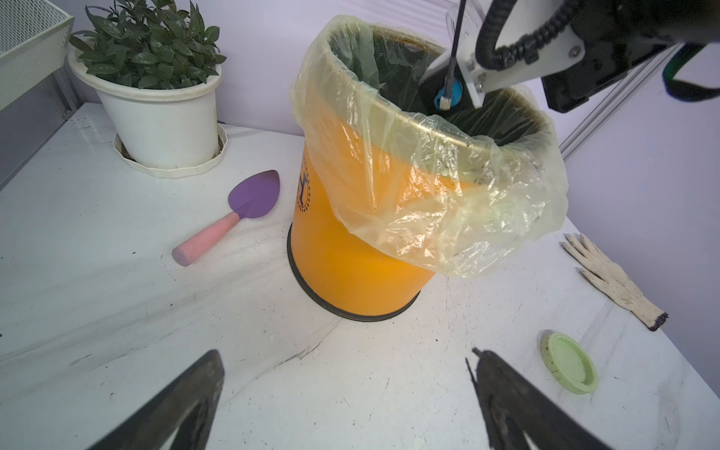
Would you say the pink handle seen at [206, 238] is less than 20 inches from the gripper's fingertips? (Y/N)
Y
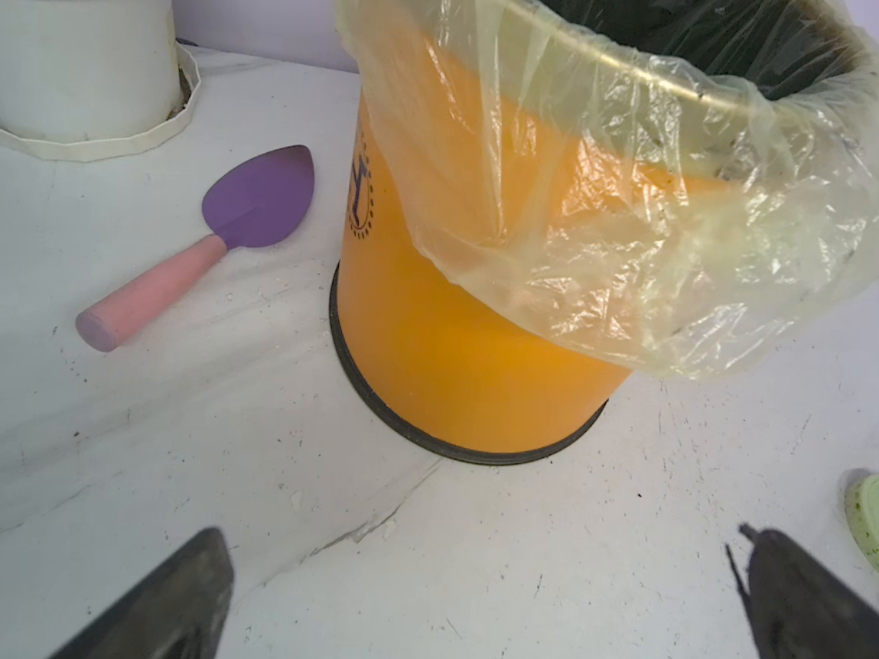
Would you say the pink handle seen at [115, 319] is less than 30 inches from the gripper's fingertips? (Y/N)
Y
